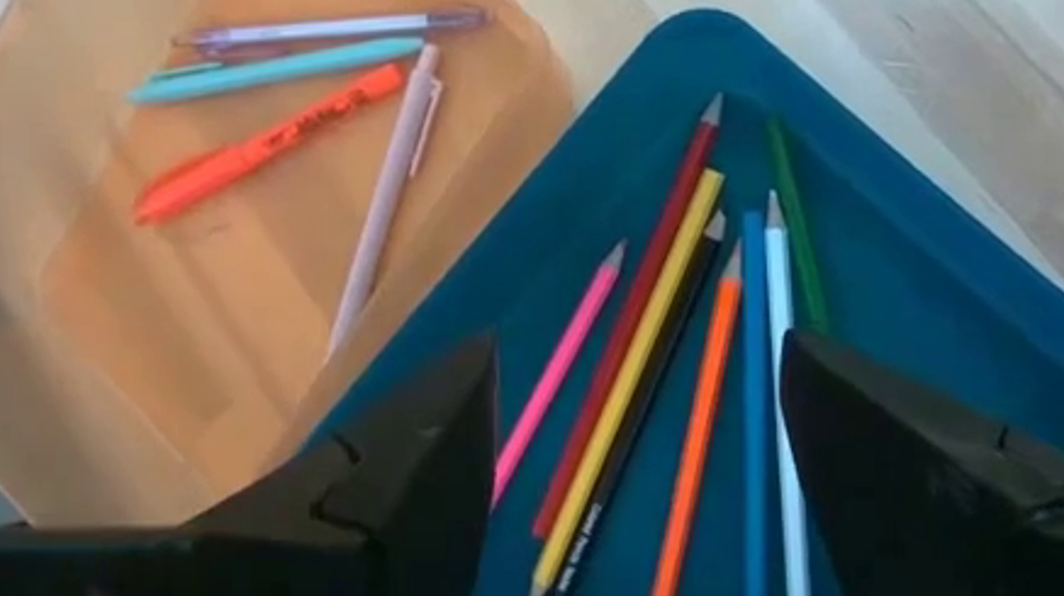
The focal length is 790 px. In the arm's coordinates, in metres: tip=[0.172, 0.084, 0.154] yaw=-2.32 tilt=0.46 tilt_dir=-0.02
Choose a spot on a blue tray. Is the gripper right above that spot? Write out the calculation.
Blue tray: at (1050, 390)
Where the gripper would land: (745, 268)
Offset right in the picture ≈ 0.093 m
Offset up in the picture ≈ -0.035 m
Picture right, in the arm's axes = (cos(yaw), sin(yaw)) = (cos(-2.32), sin(-2.32)) = (-0.681, -0.732)
Picture up, in the arm's axes = (-sin(yaw), cos(yaw)) = (0.732, -0.681)
Move = offset right * picture right + offset up * picture up = 0.093 * (-0.681, -0.732) + (-0.035) * (0.732, -0.681) = (-0.089, -0.044) m
Target = tip + move = (0.172, 0.084) + (-0.089, -0.044) = (0.083, 0.040) m
Length of the move = sqrt((-0.089)^2 + (-0.044)^2) = 0.099 m
Lined up (within 0.02 m)? 0.099 >= 0.02, so no
